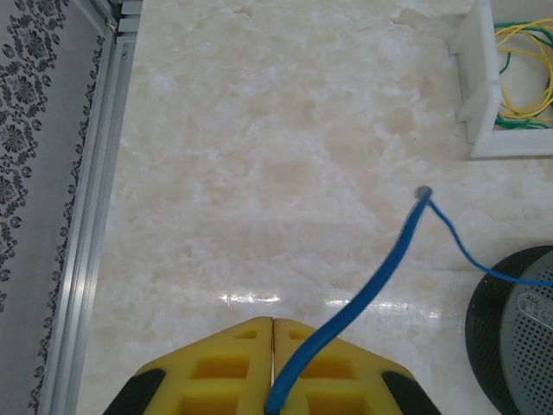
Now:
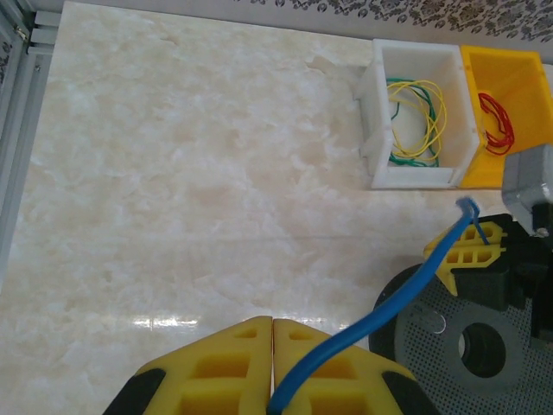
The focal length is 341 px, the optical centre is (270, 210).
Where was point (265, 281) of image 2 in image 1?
[344, 261]
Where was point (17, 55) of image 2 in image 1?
[109, 46]
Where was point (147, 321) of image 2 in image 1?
[225, 296]
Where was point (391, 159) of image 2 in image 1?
[498, 122]
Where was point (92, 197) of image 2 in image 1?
[173, 175]
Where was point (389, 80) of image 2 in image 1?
[497, 26]
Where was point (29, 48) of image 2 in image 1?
[117, 38]
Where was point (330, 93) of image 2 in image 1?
[420, 51]
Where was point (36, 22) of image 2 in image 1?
[123, 12]
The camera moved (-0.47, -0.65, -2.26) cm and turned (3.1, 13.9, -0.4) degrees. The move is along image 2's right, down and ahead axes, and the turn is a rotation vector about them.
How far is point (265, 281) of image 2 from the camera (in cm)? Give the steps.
Match in image 1: (344, 261)
Lens distortion: small
Without the rotation = (344, 261) rotated by (-3.1, -13.9, 0.4) degrees = (260, 279)
Parallax in x = 260 - 265 = -5 px, too small to triangulate
Estimated depth ≈ 41.0 cm
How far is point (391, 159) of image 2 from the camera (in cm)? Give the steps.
Match in image 1: (498, 122)
Lens distortion: small
Without the rotation = (498, 122) rotated by (-3.1, -13.9, 0.4) degrees = (392, 152)
Parallax in y = 152 - 159 = -7 px, too small to triangulate
Estimated depth ≈ 45.0 cm
